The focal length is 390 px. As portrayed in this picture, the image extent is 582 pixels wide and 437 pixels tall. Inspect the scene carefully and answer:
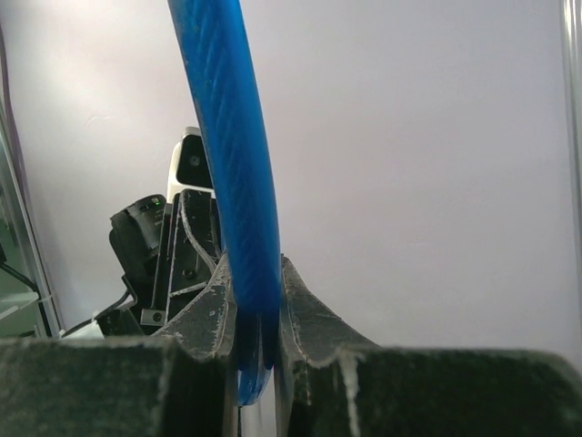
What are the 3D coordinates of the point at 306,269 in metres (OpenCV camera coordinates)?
(0.028, 0.094, 0.740)

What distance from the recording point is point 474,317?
0.797 m

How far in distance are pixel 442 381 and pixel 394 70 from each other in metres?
0.748

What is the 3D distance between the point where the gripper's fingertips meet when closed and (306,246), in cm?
58.7

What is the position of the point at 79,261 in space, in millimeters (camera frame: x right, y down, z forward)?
(-380, 77, 676)

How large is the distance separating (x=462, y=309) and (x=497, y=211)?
20.2cm

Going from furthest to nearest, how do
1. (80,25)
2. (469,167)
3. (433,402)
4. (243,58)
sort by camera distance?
(469,167) → (80,25) → (243,58) → (433,402)

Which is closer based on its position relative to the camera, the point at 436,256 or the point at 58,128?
the point at 58,128

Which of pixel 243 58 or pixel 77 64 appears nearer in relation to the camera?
pixel 243 58

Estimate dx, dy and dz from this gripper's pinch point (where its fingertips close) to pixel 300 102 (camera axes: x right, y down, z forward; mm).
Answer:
(28, -222, 546)

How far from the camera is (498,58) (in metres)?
0.729

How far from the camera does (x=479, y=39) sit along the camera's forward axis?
72.0cm

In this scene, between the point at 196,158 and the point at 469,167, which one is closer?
the point at 196,158

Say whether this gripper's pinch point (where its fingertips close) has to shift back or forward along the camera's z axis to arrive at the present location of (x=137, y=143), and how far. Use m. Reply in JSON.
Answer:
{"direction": "forward", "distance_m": 0.512}

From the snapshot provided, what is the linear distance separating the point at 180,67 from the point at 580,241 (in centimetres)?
82.0

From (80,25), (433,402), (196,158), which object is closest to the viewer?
(433,402)

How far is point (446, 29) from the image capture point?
0.709 metres

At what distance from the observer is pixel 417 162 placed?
73.8 cm

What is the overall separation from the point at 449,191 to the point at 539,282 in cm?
26.9

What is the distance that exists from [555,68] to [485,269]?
1.282ft

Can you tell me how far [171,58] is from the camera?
0.648m

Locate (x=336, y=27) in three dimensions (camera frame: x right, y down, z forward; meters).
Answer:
(0.077, -0.331, 0.685)

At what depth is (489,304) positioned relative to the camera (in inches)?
31.42

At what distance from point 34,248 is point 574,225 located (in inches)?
39.61

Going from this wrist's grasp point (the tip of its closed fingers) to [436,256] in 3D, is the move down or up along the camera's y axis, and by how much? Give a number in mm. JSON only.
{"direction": "down", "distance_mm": 55}

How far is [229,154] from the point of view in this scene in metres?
0.078

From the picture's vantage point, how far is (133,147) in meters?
0.661
